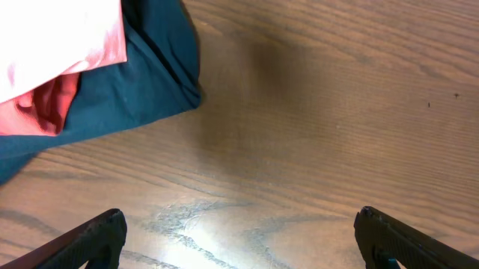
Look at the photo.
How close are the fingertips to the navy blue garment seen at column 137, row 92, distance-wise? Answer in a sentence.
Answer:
That's about 16.9 centimeters.
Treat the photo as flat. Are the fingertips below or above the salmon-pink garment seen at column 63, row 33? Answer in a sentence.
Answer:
In the photo, the fingertips are below the salmon-pink garment seen at column 63, row 33.
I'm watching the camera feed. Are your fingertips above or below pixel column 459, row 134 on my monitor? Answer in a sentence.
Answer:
The fingertips appear below pixel column 459, row 134 in the image.
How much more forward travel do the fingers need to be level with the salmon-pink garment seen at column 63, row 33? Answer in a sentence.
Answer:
I'd say 10.2 centimeters.
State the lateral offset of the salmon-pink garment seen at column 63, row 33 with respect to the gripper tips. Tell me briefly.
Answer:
Looks like 11.7 centimeters left.
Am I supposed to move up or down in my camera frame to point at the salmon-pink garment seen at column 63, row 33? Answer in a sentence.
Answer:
Go up to aim at the salmon-pink garment seen at column 63, row 33.
